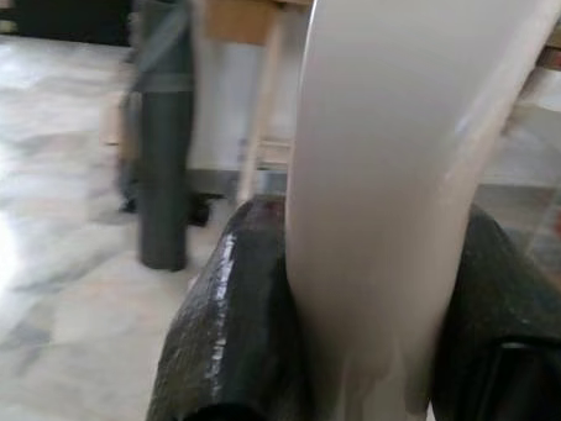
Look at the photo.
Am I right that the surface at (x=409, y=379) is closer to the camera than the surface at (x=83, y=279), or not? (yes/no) yes
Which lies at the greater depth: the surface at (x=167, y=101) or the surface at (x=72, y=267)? surface at (x=72, y=267)
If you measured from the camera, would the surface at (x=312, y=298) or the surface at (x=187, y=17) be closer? surface at (x=312, y=298)
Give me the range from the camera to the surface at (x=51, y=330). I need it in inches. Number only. 40.8
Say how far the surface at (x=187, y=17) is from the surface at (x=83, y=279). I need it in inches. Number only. 25.1
